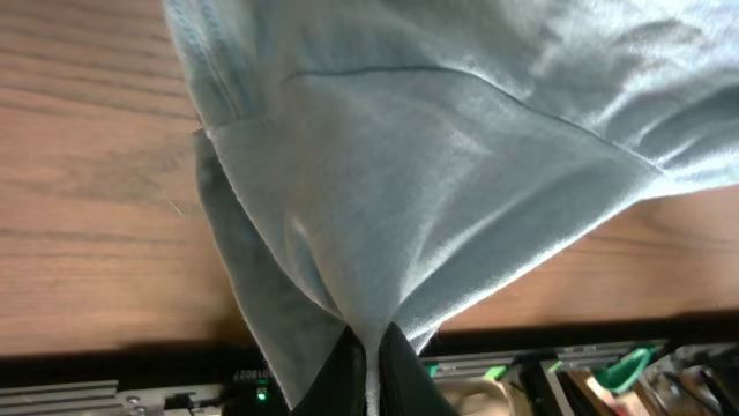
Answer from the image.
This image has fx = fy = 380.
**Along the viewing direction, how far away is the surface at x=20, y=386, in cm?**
The camera is separated from the surface at x=20, y=386 by 25.6 cm.

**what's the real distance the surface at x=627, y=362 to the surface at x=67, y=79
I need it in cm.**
The real-world distance between the surface at x=627, y=362 and the surface at x=67, y=79 is approximately 48.9 cm.

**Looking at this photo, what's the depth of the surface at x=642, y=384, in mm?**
From where the picture was taken, the surface at x=642, y=384 is about 423 mm away.

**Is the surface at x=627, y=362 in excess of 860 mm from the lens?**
no

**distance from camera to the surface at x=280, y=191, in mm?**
Relative to the camera, the surface at x=280, y=191 sits at a depth of 147 mm.

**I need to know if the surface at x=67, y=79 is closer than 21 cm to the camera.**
yes

